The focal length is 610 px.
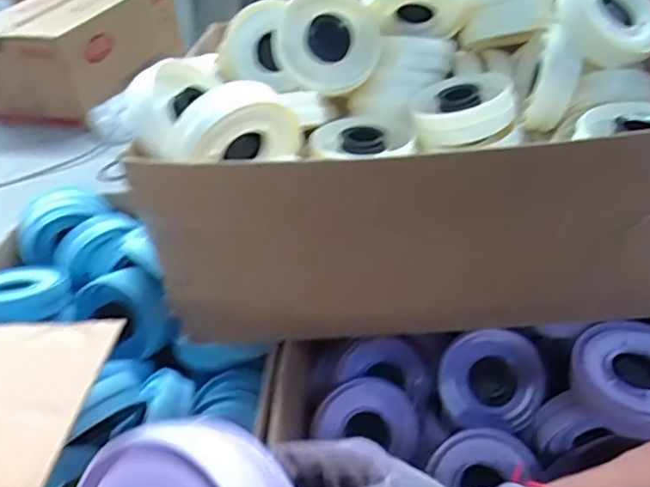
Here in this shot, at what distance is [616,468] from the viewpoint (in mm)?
370

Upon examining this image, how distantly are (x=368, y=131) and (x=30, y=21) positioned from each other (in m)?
1.938

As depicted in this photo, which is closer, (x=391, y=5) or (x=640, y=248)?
(x=640, y=248)

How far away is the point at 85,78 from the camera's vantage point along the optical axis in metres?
2.044

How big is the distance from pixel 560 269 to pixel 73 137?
67.62 inches

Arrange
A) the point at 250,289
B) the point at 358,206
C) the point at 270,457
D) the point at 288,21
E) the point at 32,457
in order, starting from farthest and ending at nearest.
the point at 288,21, the point at 250,289, the point at 358,206, the point at 32,457, the point at 270,457

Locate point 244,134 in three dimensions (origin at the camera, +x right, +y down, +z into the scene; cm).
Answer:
(-7.9, -10.9, 61.5)

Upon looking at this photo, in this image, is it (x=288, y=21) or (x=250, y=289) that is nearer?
(x=250, y=289)

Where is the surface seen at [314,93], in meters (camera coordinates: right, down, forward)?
(-0.013, -0.184, 0.750)

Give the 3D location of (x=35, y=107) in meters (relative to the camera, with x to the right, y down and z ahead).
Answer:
(-0.968, -0.459, 2.139)

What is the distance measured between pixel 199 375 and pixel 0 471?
46.5cm

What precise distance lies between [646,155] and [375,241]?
262 mm

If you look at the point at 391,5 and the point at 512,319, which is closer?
the point at 512,319

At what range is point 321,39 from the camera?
754 mm

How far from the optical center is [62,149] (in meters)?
1.889

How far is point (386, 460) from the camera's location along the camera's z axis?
31.7 centimetres

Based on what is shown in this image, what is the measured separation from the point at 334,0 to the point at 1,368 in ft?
1.826

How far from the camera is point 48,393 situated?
1.607 feet

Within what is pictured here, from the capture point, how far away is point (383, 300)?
0.652 metres

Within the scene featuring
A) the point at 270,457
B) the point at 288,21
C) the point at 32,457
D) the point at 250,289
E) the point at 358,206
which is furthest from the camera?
the point at 288,21

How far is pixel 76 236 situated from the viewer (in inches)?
38.26

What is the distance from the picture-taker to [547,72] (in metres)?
0.720

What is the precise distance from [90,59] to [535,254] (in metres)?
1.837
